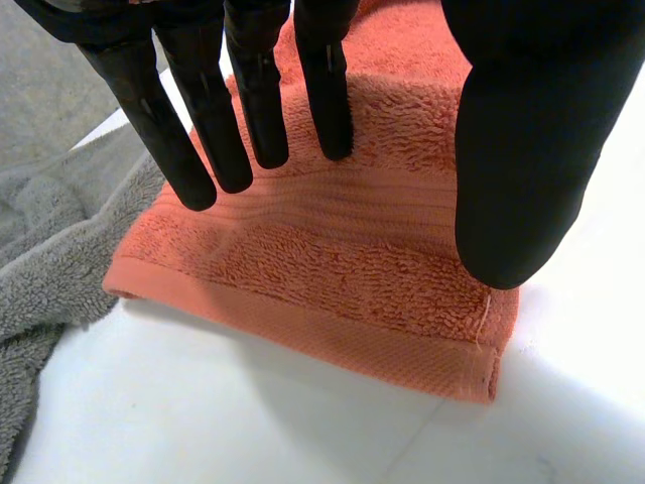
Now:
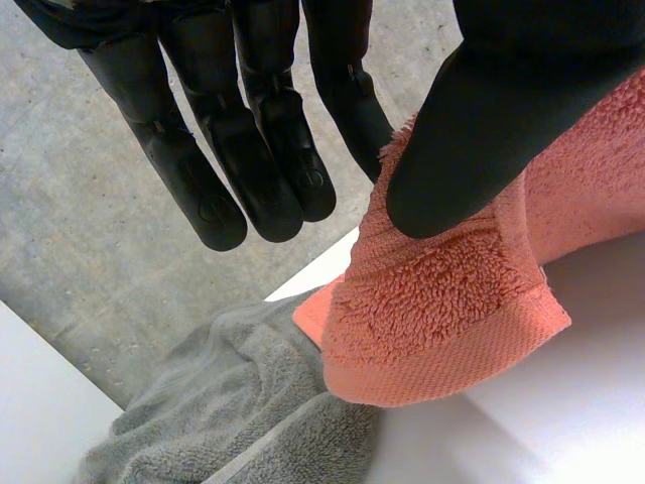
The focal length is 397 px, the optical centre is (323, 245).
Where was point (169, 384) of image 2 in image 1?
out of view
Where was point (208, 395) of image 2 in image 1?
out of view
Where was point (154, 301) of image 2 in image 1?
out of view
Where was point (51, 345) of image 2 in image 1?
out of view
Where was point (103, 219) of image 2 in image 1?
out of view
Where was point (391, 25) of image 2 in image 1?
out of view
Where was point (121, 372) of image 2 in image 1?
out of view
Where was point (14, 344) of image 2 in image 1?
out of view
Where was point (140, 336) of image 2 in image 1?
out of view
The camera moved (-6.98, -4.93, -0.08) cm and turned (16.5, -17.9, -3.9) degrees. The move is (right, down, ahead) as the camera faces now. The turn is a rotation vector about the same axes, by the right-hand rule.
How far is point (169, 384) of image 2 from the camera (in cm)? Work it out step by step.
Match in image 1: out of view, so can't triangulate
Depth: about 48.1 cm
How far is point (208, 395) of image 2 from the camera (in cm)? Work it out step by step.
Match in image 1: out of view, so can't triangulate
Depth: about 39.2 cm
